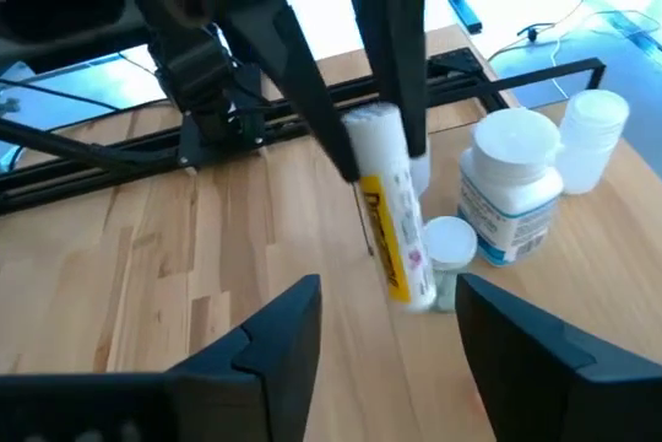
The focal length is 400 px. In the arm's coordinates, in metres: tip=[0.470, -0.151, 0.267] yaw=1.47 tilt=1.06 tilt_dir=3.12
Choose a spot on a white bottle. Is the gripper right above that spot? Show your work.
White bottle: pixel (515, 184)
Going straight down, the gripper lands at: (414, 409)
Gap right in the image: about 0.060 m
Gap up in the image: about 0.080 m
Image right, in the arm's axes = (cos(yaw), sin(yaw)) = (cos(1.47), sin(1.47)) = (0.101, 0.995)
Image up, in the arm's axes = (-sin(yaw), cos(yaw)) = (-0.995, 0.101)
Move = gap right * image right + gap up * image up = 0.060 * (0.101, 0.995) + 0.080 * (-0.995, 0.101) = (-0.074, 0.068) m
Goal = tip + move = (0.470, -0.151) + (-0.074, 0.068) = (0.396, -0.083) m
Length of the move = sqrt((-0.074)^2 + 0.068^2) = 0.100 m
Lined up (within 0.02 m)? 0.100 >= 0.02, so no
